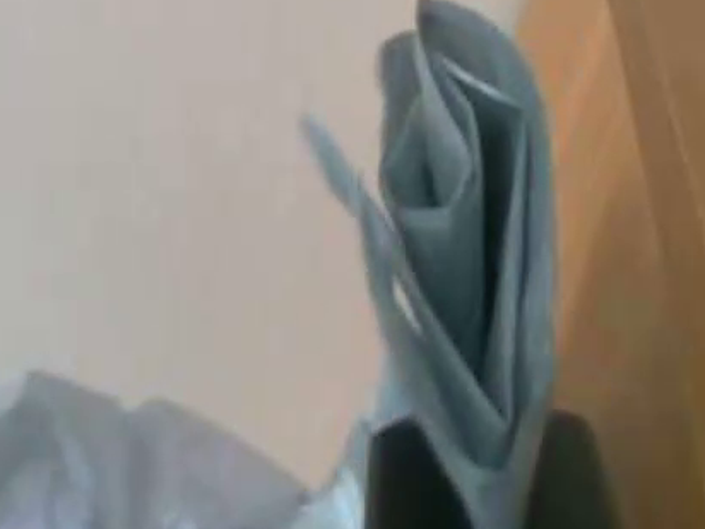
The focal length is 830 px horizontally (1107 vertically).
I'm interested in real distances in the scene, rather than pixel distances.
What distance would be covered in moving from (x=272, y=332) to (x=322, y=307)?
3.2 centimetres

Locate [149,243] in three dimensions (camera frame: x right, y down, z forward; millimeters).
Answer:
(-108, -8, 456)

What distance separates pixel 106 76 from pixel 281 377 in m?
0.157

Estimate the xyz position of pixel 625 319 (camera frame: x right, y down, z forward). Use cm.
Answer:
(6.2, 0.9, 18.4)

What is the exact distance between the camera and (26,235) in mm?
464

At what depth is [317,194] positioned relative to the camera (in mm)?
430

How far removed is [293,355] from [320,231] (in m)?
0.066

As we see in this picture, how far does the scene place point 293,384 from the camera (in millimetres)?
485

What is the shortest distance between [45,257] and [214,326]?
95 mm

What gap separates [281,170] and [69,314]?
0.492ft

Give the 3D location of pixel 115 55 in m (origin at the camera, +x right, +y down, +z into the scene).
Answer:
(-0.113, -0.075, 0.410)

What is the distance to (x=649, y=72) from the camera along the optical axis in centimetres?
23.3

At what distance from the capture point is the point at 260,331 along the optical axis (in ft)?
1.547

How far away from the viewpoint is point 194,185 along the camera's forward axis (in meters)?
0.436

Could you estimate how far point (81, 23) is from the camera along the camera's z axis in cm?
40.6

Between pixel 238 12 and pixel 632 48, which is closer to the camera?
pixel 632 48

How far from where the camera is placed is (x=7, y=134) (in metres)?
0.437

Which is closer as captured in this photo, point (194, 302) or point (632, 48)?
point (632, 48)

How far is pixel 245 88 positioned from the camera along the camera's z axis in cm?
40.9

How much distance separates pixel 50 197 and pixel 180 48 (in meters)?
0.103
